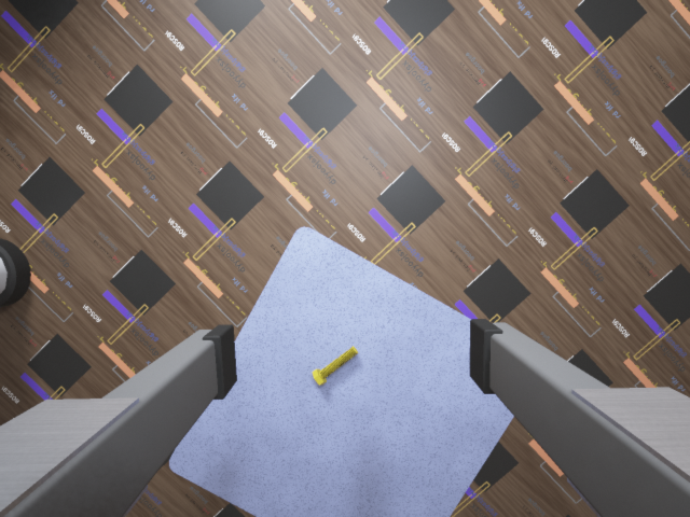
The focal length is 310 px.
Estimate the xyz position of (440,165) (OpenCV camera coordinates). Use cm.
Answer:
(11.8, -11.5, 38.9)

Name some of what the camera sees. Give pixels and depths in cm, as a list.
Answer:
- bolt (333,366): 39.4 cm

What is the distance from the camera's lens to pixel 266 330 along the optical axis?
406 mm

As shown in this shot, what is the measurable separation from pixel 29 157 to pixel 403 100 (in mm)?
472

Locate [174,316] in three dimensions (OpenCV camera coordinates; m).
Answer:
(-0.221, 0.075, 0.407)

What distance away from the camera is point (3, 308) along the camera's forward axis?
409 mm

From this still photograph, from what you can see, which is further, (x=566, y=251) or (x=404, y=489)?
(x=404, y=489)

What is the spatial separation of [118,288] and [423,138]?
0.43 metres

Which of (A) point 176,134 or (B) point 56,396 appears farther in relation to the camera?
(B) point 56,396

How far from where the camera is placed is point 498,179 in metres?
0.39

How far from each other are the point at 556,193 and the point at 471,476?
38.3 cm

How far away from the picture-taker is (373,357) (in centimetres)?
40.7

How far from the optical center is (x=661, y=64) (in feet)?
1.24

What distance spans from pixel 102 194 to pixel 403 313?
41.0 cm

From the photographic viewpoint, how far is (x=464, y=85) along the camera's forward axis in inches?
15.01

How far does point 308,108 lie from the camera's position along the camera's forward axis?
38.6 cm

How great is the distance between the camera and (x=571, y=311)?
1.312ft

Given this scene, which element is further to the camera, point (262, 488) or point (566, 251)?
point (262, 488)
